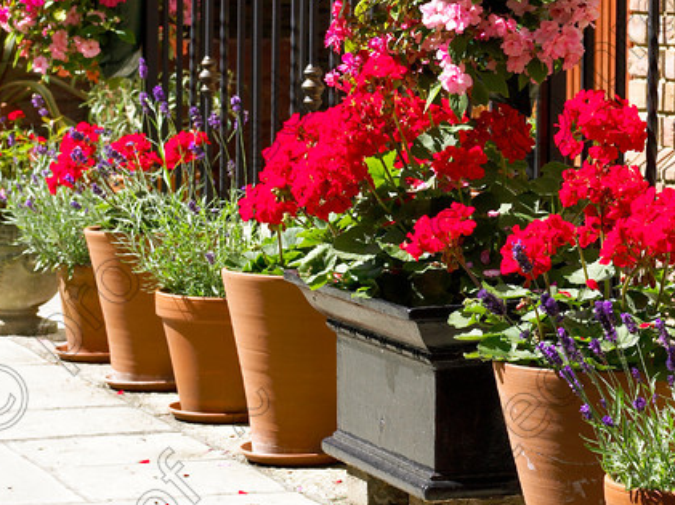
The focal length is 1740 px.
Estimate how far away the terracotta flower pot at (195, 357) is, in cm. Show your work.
Endpoints: (191, 296), (212, 423)
True span ≈ 33.1 cm
Span in the image = √((212 − 191)² + (423 − 296)²) = 129 px
Distance = focal length × true span / span in the image = 1740 × 33.1 / 129 = 446.5 cm
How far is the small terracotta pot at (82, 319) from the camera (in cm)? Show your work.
Endpoints: (76, 266), (85, 362)
True span ≈ 29.5 cm
Span in the image = √((85 − 76)² + (362 − 266)²) = 96 px
Distance = focal length × true span / span in the image = 1740 × 29.5 / 96 = 534.7 cm
